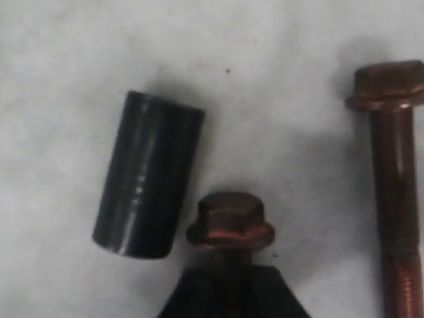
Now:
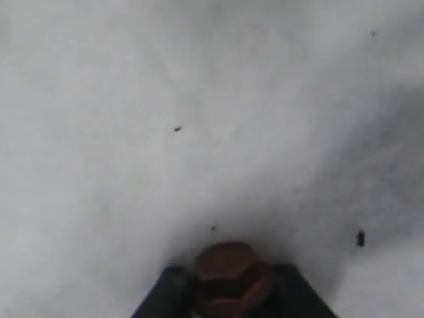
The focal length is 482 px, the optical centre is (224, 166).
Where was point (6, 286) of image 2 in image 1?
out of view
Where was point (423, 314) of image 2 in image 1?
out of view
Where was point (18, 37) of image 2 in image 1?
out of view
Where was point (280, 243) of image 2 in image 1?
out of view
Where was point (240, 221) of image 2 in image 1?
out of view
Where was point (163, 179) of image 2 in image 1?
out of view
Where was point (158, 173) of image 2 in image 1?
out of view
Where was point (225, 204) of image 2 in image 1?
out of view
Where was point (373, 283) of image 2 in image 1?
out of view
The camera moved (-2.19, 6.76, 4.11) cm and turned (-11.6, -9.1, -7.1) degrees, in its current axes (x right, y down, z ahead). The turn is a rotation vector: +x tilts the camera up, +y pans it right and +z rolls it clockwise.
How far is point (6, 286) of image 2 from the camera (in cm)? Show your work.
Match in image 1: out of view, so can't triangulate
Depth by eye ≈ 11.9 cm
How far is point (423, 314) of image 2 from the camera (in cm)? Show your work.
Match in image 1: out of view, so can't triangulate
Depth by eye ≈ 12.2 cm
